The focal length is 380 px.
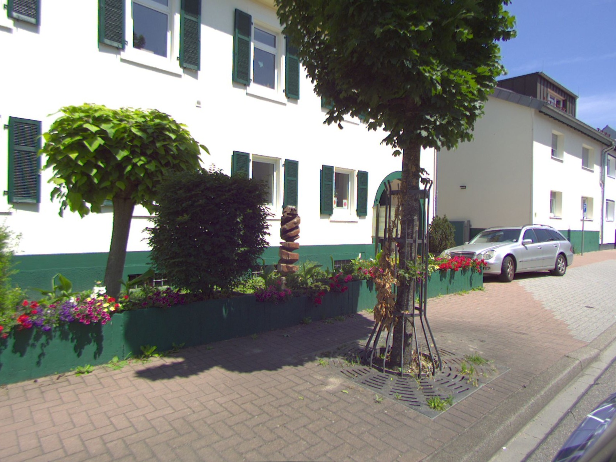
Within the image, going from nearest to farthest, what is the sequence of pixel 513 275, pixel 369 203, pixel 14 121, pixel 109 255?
pixel 109 255 < pixel 14 121 < pixel 513 275 < pixel 369 203

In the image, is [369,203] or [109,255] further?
[369,203]

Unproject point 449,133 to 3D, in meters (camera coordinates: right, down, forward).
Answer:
(1.35, -0.90, 3.71)

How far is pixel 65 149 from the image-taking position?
15.8 feet

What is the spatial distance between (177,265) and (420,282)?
15.1 ft

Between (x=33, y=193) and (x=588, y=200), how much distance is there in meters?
26.9

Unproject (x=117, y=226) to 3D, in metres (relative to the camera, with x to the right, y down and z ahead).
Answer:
(-2.86, -0.07, 5.61)

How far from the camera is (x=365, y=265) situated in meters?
6.37

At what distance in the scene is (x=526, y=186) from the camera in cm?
1738

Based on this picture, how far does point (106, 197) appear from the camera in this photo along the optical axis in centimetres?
592

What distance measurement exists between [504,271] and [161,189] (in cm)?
884

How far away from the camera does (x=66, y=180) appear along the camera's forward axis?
196 inches

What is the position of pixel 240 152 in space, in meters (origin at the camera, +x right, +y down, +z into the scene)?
(-1.81, -2.01, 10.10)

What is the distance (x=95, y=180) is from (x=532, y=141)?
17.8 meters

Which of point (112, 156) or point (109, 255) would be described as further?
point (109, 255)

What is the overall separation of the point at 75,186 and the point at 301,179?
7232 millimetres

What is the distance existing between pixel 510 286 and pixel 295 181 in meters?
6.18

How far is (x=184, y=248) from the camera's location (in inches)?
151

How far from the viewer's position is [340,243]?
12.9m

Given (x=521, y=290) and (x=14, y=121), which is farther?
(x=521, y=290)

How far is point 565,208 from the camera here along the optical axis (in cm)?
1955

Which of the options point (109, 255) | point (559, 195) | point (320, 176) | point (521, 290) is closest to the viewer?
point (109, 255)

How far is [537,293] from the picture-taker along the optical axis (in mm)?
8344
